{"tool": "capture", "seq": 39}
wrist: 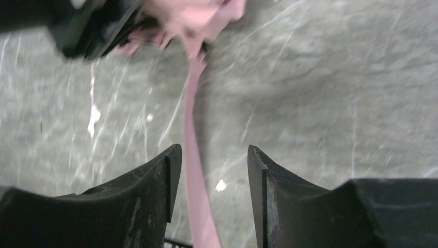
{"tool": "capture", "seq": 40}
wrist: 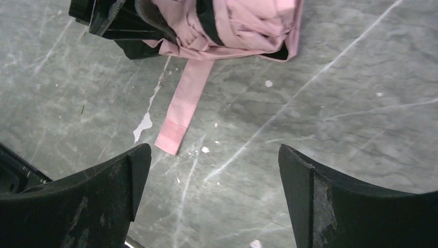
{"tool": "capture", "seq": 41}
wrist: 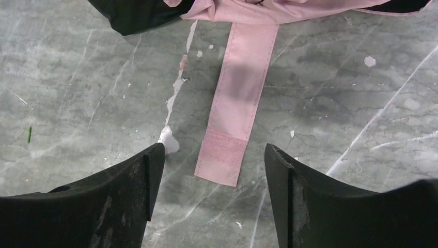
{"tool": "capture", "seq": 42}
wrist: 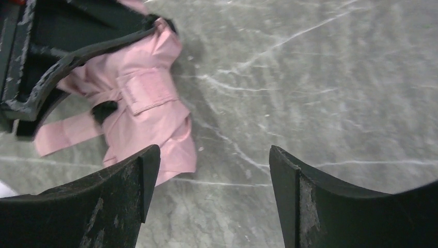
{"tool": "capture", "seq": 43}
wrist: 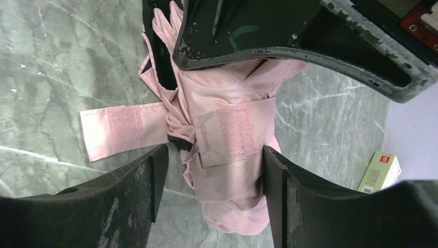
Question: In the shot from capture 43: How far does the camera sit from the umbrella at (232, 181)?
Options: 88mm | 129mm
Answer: 129mm

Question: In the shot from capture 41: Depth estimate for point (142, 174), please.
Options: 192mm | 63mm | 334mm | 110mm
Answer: 110mm

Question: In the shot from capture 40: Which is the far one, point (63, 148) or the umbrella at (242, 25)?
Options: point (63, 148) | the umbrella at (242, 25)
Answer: point (63, 148)

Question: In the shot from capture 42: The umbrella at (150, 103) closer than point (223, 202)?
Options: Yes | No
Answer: Yes

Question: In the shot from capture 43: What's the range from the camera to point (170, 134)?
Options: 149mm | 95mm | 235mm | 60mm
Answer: 149mm

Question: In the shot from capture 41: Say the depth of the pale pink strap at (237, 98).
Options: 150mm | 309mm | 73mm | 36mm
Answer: 150mm

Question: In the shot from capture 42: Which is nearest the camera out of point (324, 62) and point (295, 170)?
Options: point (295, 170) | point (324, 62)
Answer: point (295, 170)

